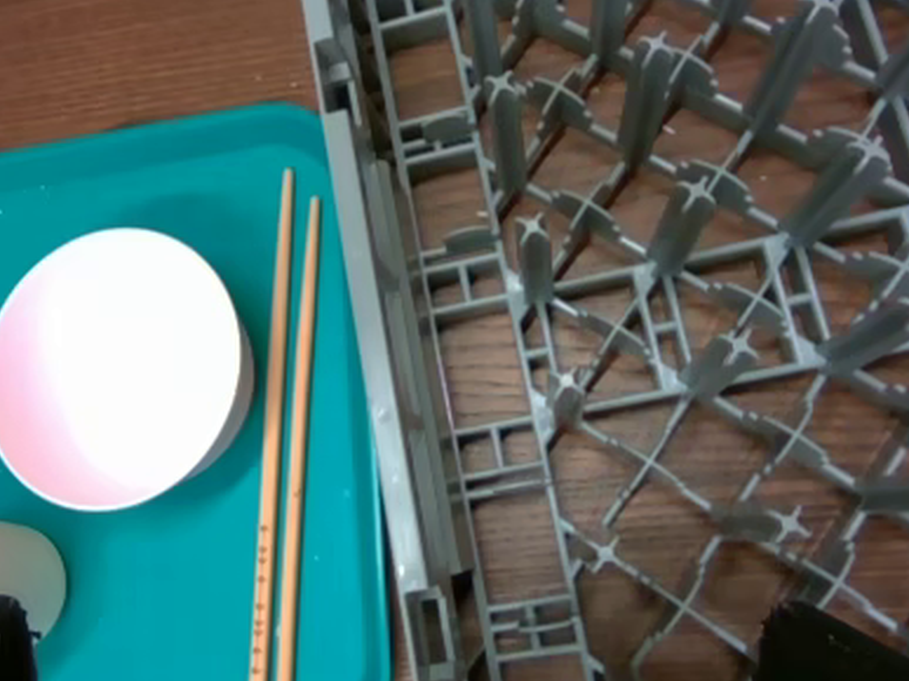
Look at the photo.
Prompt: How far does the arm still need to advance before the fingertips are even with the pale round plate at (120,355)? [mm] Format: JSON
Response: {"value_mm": 255}

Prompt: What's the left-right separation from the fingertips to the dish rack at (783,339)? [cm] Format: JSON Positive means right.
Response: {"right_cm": 15.4}

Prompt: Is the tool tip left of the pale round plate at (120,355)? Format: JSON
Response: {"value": false}

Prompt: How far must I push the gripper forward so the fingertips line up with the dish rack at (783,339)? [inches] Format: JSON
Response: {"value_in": 8.2}

